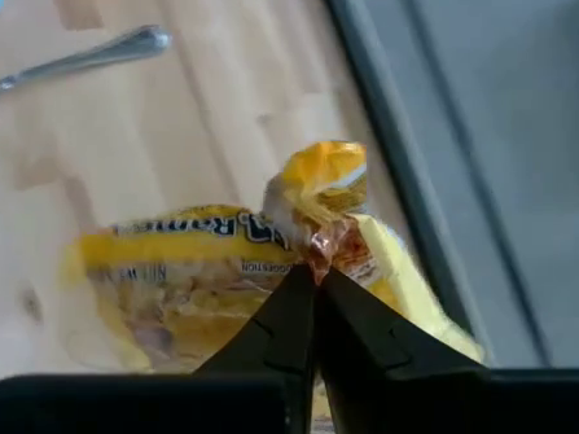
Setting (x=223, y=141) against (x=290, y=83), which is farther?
(x=290, y=83)

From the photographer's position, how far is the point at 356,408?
7.1cm

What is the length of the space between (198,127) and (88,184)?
84mm

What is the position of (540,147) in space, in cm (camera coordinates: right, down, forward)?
(108.6, -30.2, 182.9)

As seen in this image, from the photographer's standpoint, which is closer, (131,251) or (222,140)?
(131,251)

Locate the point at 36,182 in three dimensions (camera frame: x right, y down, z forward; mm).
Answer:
(-153, -21, 250)

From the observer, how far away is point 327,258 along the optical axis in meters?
0.106

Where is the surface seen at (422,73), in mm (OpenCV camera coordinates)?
(522, -564, 1658)

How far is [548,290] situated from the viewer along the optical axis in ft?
5.584

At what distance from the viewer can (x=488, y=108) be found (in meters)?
1.730

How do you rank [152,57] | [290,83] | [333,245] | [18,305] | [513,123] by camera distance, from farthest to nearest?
[513,123], [290,83], [152,57], [18,305], [333,245]

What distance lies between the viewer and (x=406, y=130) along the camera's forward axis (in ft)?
1.164

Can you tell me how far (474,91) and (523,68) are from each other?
359 millimetres

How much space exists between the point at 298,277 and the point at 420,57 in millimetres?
1777

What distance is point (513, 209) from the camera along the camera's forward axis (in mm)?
1696

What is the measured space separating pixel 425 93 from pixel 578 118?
88.9 cm

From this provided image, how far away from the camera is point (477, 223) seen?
163.2 cm

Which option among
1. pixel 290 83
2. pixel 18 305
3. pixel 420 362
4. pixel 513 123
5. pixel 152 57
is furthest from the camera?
pixel 513 123

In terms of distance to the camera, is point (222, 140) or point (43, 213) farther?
point (222, 140)

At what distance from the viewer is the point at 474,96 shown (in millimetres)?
1708

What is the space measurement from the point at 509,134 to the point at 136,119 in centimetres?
181.5

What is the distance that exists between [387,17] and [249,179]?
61.09 inches

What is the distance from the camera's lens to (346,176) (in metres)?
0.112
